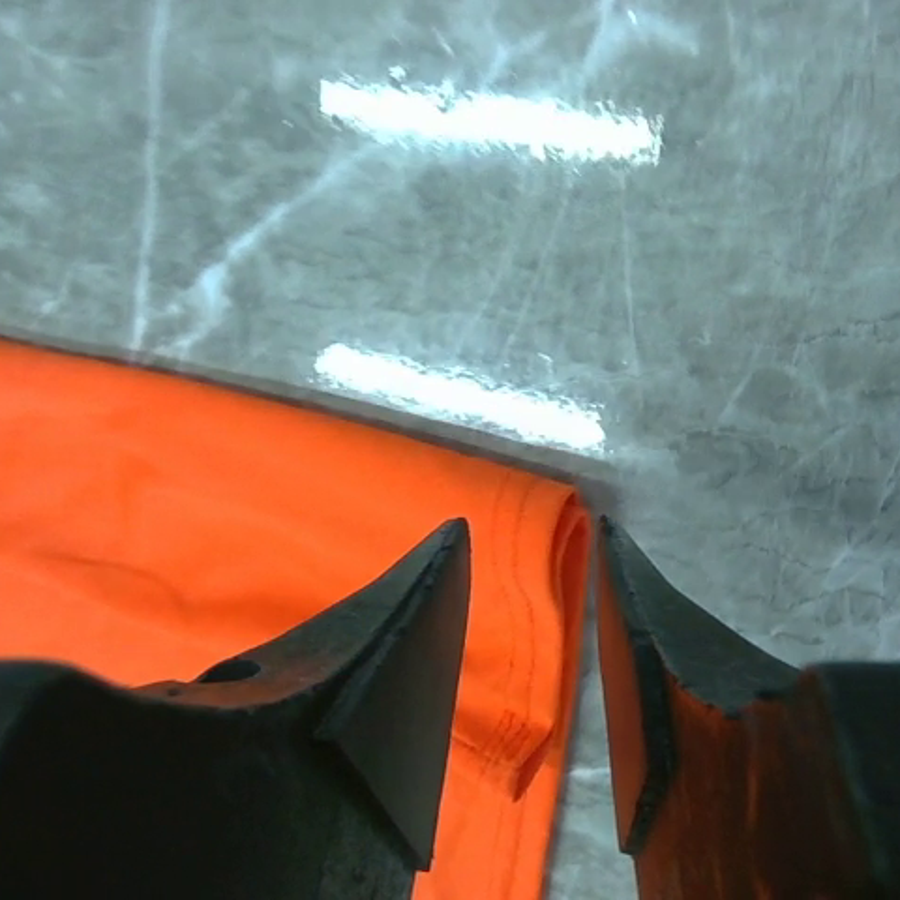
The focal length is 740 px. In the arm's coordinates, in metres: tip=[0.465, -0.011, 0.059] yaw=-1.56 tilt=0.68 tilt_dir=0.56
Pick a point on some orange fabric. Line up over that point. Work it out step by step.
Orange fabric: at (143, 524)
Spot straight below the gripper: (598, 474)
Gap right in the picture ≈ -0.170 m
Gap up in the picture ≈ -0.043 m
Picture right, in the arm's axes = (cos(yaw), sin(yaw)) = (cos(-1.56), sin(-1.56)) = (0.011, -1.000)
Picture up, in the arm's axes = (-sin(yaw), cos(yaw)) = (1.000, 0.011)
Move = gap right × picture right + gap up × picture up = -0.170 × (0.011, -1.000) + (-0.043) × (1.000, 0.011) = (-0.045, 0.170) m
Target = tip + move = (0.465, -0.011) + (-0.045, 0.170) = (0.420, 0.159) m
Length of the move = √((-0.045)² + 0.170²) = 0.176 m
Lined up before the move (within 0.02 m)? 0.176 ≥ 0.02, so no
